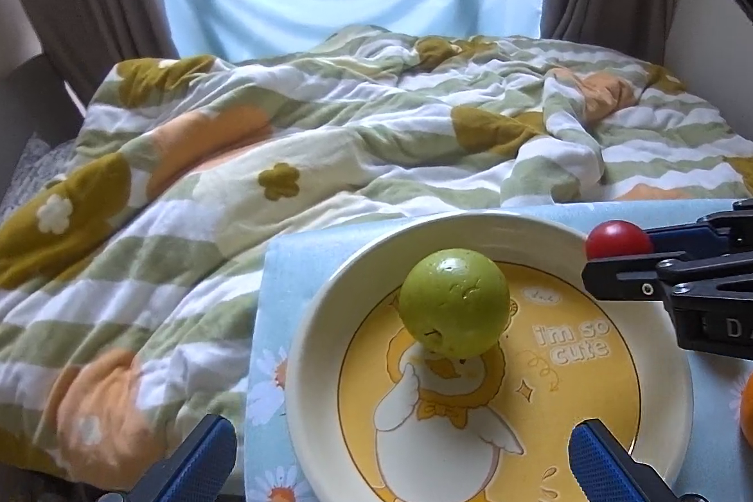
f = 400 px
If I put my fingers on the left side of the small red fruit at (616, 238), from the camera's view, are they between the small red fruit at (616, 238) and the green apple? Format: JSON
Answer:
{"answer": "yes"}
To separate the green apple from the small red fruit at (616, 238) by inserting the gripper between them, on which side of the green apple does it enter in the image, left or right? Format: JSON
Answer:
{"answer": "right"}
